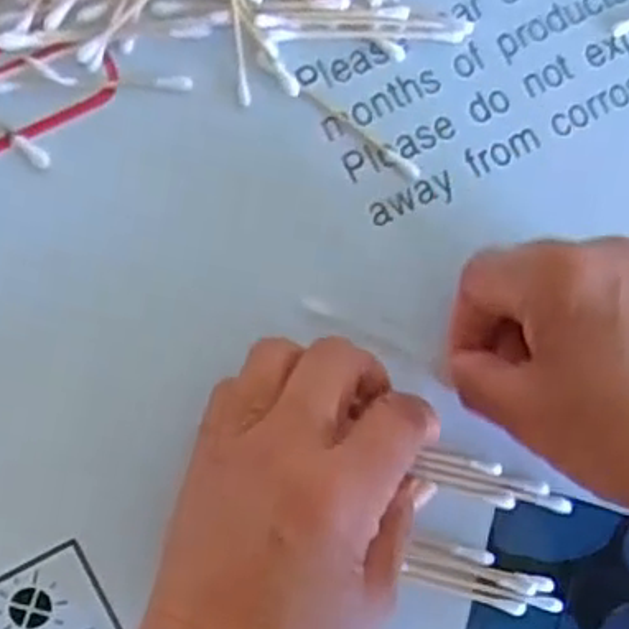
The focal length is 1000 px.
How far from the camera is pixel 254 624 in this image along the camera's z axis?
0.283 m

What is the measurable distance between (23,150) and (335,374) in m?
0.144

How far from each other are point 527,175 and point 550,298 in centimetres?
9.6

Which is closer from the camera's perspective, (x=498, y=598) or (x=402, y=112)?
(x=498, y=598)

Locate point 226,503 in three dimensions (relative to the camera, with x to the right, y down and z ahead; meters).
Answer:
(-0.026, 0.057, 0.299)

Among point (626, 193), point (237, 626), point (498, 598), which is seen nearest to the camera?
point (237, 626)

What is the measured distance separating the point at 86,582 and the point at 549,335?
180mm

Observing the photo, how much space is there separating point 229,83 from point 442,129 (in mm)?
81

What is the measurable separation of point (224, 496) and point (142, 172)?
13.8cm

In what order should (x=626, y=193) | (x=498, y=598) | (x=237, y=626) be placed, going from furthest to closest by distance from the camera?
1. (x=626, y=193)
2. (x=498, y=598)
3. (x=237, y=626)

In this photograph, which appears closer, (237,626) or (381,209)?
(237,626)

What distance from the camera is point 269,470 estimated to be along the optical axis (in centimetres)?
29.6

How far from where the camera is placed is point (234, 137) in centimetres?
38.2

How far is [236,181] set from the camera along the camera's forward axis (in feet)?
1.248

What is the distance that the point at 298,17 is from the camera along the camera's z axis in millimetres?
387

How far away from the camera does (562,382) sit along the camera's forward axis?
0.971 ft

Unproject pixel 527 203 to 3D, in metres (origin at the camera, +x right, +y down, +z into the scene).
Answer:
(0.081, -0.042, 0.381)

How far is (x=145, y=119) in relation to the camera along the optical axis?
15.03 inches

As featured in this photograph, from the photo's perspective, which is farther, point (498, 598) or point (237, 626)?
point (498, 598)

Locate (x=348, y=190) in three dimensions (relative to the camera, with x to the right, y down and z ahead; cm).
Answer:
(1.3, -4.6, 37.9)

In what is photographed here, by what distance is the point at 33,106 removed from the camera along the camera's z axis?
0.376 meters

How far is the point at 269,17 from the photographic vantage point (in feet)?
1.258

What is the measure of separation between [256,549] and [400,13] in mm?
209
